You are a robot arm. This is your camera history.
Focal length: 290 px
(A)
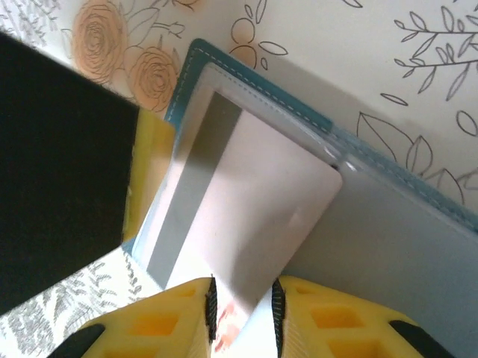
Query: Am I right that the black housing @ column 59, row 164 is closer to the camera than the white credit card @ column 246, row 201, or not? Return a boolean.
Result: True
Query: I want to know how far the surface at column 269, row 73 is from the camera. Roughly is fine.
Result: Roughly 10 centimetres
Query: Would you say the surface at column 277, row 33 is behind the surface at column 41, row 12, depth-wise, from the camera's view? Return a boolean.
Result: False
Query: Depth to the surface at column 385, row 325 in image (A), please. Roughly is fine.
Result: Roughly 6 centimetres
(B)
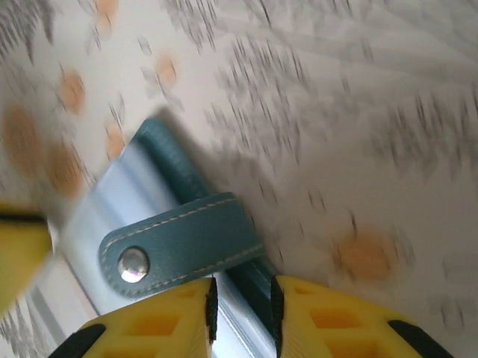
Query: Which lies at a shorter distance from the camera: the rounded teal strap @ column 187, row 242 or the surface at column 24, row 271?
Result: The rounded teal strap @ column 187, row 242
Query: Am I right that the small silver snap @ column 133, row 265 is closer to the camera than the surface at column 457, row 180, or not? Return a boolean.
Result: False
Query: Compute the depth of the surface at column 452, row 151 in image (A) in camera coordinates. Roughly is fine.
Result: Roughly 8 centimetres
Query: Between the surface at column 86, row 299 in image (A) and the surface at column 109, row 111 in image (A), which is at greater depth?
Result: The surface at column 86, row 299 in image (A)
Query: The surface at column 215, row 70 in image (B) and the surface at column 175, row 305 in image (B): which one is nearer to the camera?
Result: The surface at column 175, row 305 in image (B)
